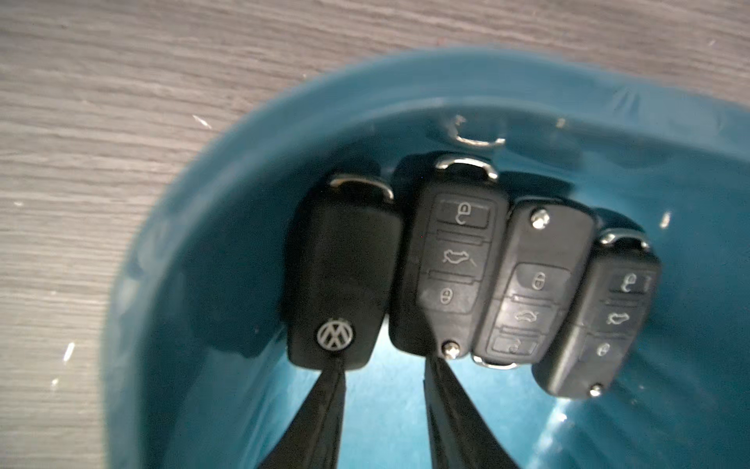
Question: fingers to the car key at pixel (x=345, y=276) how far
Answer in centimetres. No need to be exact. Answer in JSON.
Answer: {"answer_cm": 4}

